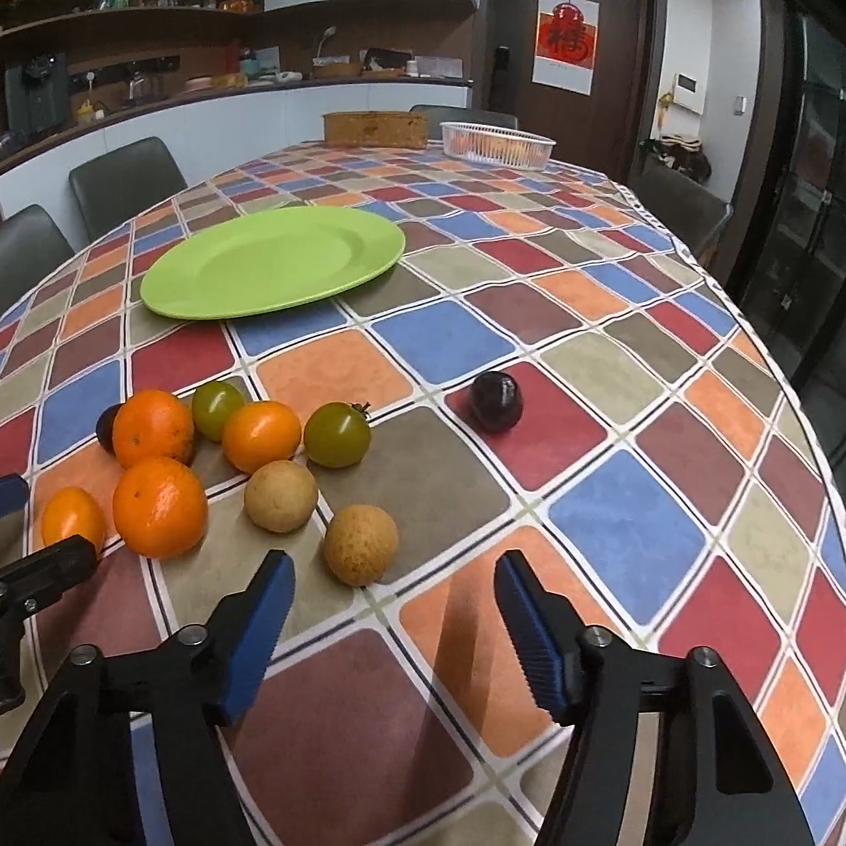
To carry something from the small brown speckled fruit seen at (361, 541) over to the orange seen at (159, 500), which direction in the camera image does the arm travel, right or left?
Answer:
Left.
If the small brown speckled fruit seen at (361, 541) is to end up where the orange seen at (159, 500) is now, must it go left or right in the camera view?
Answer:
Left.
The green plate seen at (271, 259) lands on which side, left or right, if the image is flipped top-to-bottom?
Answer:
Left.
